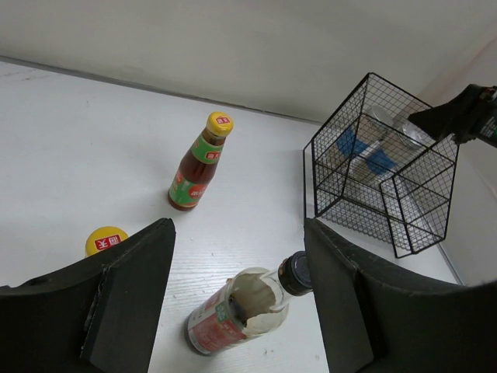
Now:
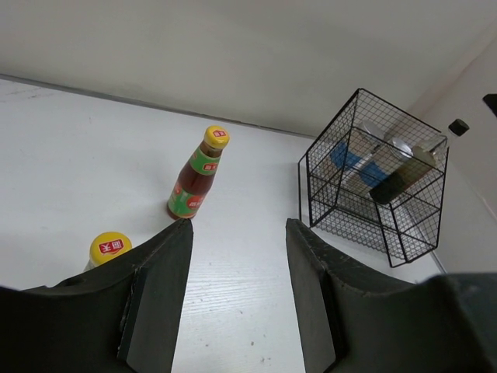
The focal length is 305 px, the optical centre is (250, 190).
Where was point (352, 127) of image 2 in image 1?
[361, 114]
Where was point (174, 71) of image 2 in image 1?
[175, 52]
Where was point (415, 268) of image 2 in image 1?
[421, 259]
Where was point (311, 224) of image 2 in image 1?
[316, 215]
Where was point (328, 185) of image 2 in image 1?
[335, 174]
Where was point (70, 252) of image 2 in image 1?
[68, 243]
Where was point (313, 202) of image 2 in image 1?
[318, 191]
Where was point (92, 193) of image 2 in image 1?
[91, 181]
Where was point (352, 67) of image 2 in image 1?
[362, 49]
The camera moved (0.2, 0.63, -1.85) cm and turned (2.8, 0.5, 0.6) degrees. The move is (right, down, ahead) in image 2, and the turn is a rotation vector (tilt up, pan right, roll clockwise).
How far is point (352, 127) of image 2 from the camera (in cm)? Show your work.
Same point in image 1: (361, 114)
Lens distortion: small
With the camera's turn undone = (361, 114) rotated by (-2.8, -0.5, -0.6) degrees = (356, 129)
Shift in x = 356 − 352 = 4 px, too small to triangulate
Depth by eye ≈ 59.9 cm
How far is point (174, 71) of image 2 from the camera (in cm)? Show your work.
Same point in image 1: (175, 52)
Lens distortion: small
With the camera's turn undone = (175, 52) rotated by (-2.8, -0.5, -0.6) degrees = (172, 70)
Shift in x = 172 − 174 = -2 px, too small to triangulate
Depth by eye ≈ 62.2 cm
